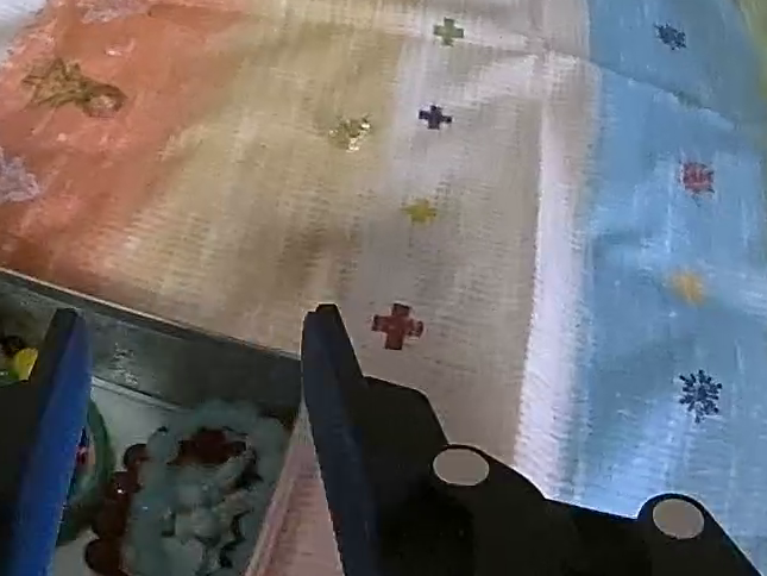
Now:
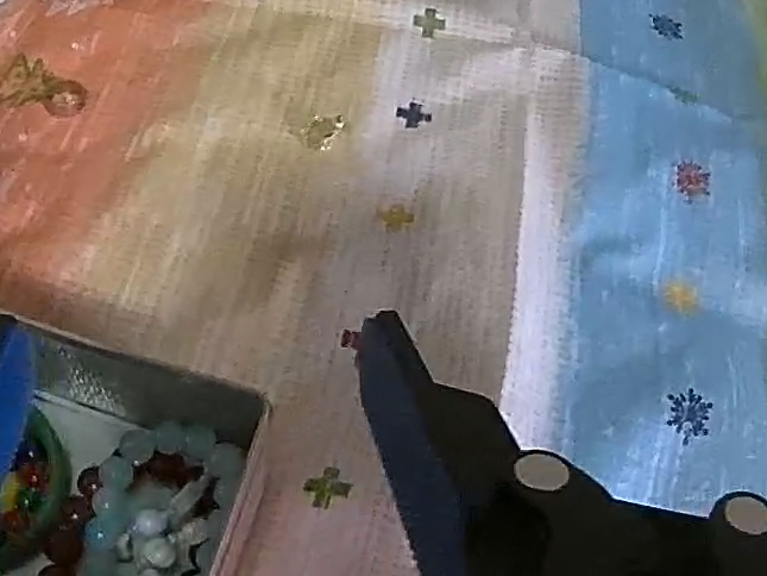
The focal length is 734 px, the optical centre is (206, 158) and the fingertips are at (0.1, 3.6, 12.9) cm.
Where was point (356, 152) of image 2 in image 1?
[381, 152]
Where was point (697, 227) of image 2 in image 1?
[702, 222]
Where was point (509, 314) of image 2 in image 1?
[529, 301]
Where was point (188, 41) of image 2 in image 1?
[219, 48]
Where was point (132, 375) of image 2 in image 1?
[176, 357]
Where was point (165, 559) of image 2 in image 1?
[208, 530]
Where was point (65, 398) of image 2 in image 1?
[109, 380]
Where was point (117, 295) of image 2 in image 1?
[158, 284]
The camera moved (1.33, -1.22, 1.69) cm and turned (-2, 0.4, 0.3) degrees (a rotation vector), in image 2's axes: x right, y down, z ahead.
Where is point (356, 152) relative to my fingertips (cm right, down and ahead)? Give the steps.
Same point in image 1: (381, 152)
Lens distortion: small
Without the rotation = (381, 152) rotated by (2, -0.4, -0.3) degrees = (376, 125)
Disparity in y = 125 - 152 = -27 px
Pixels from centre = 125 - 158 = -33 px
Depth = (focal length * move down - pixels from centre * move ahead) / disparity = (734 * (-1.22) - (-33) * 1.69) / (-27) = (-895.48 - (-55.77)) / (-27) = -839.71 / (-27) = 31.1 cm
Right of the camera = (x - centre x) * depth / focal length = (356 - 206) * 31.1 / 734 = 6.4 cm
Down from the camera = (y - centre y) * depth / focal length = (152 - 158) * 31.1 / 734 = -0.3 cm
Offset = (right, down, depth) - fingertips = (6.4, -0.3, 31.1) - (0.1, 3.6, 12.9) = (6.3, -3.9, 18.2) cm
Between the fingers? no
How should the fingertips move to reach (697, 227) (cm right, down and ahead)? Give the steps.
Same point in image 1: (702, 222)
Lens distortion: large, but it mostly cancels out here
Without the rotation = (702, 222) rotated by (2, -0.4, -0.3) degrees = (694, 193)
Disparity in y = 193 - 227 = -34 px
Pixels from centre = 193 - 158 = 35 px
Depth = (focal length * move down - pixels from centre * move ahead) / disparity = (734 * (-1.22) - 35 * 1.69) / (-34) = (-895.48 - 59.15) / (-34) = -954.63 / (-34) = 28.1 cm
Right of the camera ≈ 22.5 cm
Down from the camera ≈ 3.2 cm
Offset = (right, down, depth) - fingertips = (22.5, 3.2, 28.1) - (0.1, 3.6, 12.9) = (22.4, -0.4, 15.2) cm
Between the fingers? no
